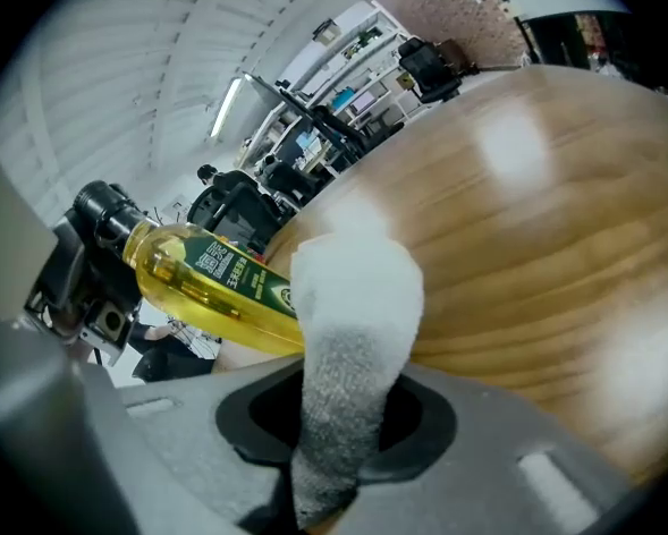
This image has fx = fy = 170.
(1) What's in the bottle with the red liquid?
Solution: The liquid is yellow, not red.
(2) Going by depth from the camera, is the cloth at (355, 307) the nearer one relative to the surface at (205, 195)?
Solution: Yes
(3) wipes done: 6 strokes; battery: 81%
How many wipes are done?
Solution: 6 strokes
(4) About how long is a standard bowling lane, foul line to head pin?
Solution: It is 60 feet, or about 18.3 metres, from the foul line to the head pin.
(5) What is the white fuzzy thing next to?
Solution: It is next to a bottle of yellow liquid with a green label.
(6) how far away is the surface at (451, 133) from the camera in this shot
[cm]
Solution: 16.5 centimeters
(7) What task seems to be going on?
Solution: A robot seems to be wiping a wooden table with a cloth.
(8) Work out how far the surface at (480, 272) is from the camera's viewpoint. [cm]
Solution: 8.1 centimeters
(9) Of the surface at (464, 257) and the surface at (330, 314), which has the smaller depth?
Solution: The surface at (330, 314)
